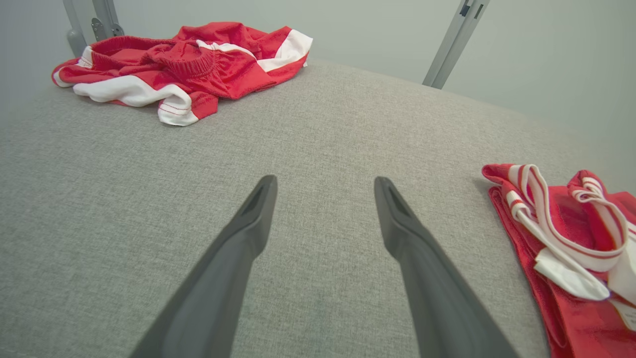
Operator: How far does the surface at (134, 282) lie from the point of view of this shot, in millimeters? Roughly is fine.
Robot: Approximately 143 mm.
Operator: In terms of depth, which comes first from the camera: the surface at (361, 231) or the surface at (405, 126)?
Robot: The surface at (361, 231).
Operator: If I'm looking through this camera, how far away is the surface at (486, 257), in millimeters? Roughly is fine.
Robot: Approximately 189 mm.
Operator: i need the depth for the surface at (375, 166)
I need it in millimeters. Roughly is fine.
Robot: Approximately 234 mm.
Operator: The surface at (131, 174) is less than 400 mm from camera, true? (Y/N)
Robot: Y.
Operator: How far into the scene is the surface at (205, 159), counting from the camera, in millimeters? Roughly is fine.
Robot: Approximately 206 mm.
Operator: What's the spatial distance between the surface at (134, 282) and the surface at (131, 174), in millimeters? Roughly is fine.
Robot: Approximately 84 mm.
